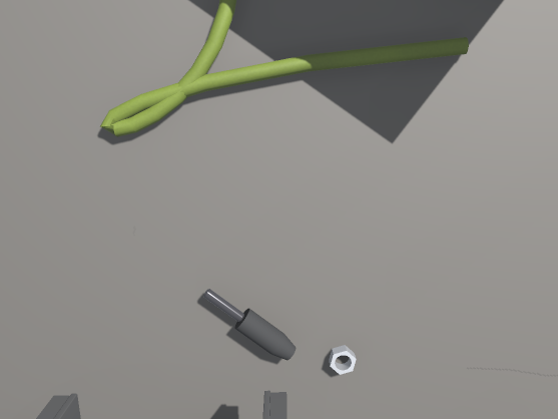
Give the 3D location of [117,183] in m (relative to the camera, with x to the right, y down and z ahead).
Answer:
(-0.061, -0.010, 0.176)

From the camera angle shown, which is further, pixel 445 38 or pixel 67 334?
pixel 67 334

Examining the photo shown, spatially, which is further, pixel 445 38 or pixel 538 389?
pixel 538 389

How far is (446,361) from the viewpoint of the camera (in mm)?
192

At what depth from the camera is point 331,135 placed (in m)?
0.17

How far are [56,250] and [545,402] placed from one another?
21.4cm

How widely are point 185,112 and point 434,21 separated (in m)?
0.10

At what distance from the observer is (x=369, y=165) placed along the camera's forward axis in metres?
0.17

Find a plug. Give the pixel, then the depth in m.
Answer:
[255,328], 0.179 m

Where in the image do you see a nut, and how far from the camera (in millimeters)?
(345, 366), 190 millimeters

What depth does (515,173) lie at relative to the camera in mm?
176

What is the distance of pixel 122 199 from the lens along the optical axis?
178 millimetres

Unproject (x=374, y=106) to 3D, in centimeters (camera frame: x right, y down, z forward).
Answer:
(3.5, -3.8, 17.1)

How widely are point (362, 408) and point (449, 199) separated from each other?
9.6cm

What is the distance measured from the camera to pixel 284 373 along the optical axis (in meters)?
0.19

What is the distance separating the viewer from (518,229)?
0.593ft

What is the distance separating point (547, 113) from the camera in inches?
6.76

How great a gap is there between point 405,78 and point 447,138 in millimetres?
28
